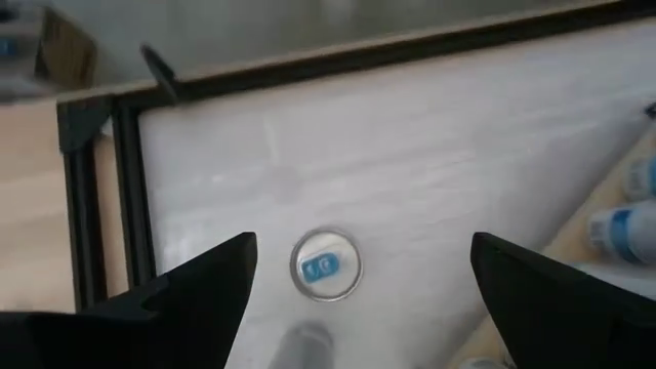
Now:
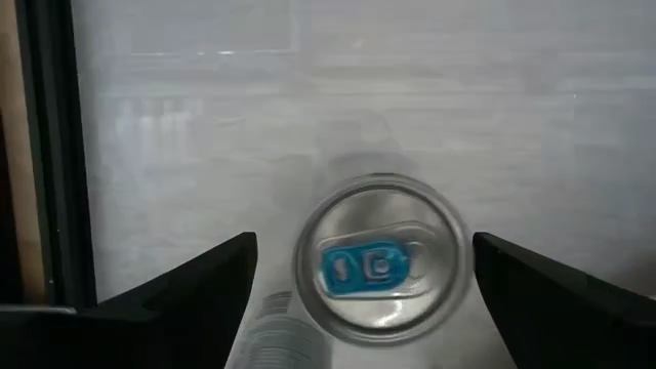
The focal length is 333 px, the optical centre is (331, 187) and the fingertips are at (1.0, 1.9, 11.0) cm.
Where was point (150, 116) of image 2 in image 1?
[186, 236]
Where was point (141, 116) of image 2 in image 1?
[181, 239]
